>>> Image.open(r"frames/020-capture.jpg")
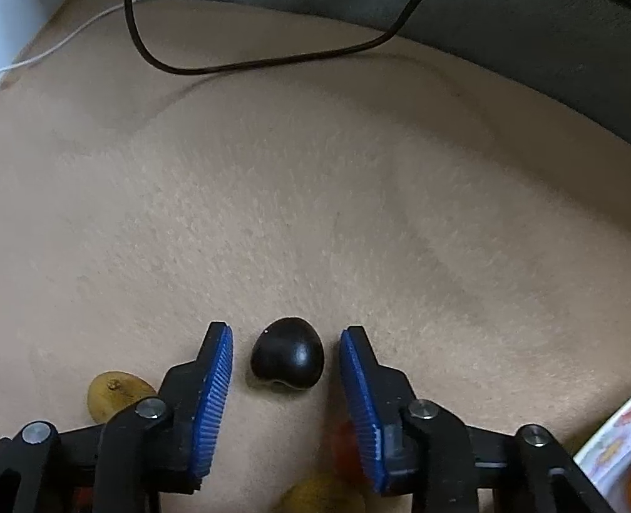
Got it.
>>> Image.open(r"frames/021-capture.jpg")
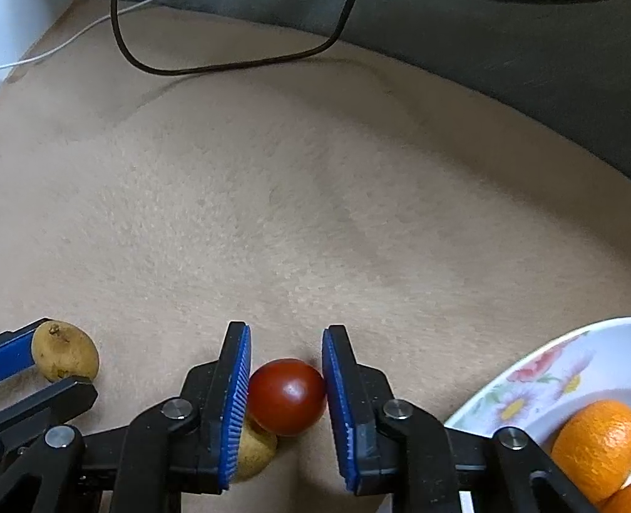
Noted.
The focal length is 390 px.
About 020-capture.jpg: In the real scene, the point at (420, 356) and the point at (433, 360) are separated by 0.2 inches, point to point.
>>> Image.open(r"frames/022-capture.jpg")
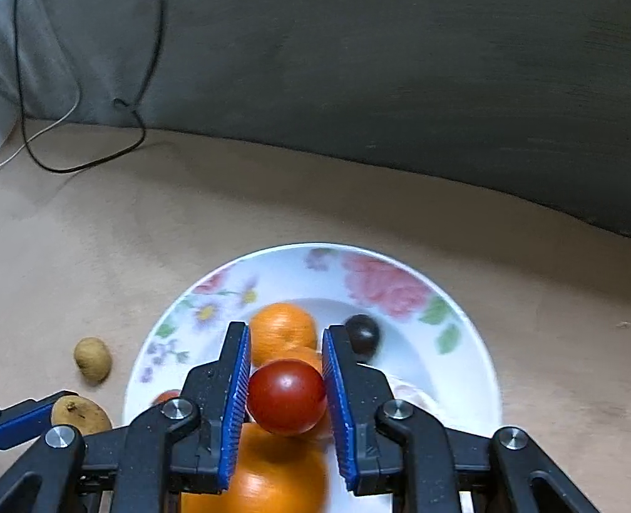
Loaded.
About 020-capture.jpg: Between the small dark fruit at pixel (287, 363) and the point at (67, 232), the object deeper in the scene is the point at (67, 232).
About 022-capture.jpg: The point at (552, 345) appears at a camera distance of 6.7 inches.
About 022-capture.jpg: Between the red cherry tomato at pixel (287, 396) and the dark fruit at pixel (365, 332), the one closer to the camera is the red cherry tomato.
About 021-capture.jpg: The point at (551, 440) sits 4.3 inches from the camera.
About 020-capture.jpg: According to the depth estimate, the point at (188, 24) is 7.5 inches from the camera.
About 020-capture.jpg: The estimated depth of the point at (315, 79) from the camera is 6.4 inches.
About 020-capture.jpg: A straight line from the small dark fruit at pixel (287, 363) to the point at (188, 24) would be 7.8 inches long.
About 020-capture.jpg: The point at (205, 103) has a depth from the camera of 6.6 inches.
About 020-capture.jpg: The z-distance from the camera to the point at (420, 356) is 4.8 inches.
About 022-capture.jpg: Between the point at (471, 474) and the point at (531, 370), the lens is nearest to the point at (471, 474).
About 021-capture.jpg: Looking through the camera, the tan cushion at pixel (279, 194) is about 6.5 inches away.
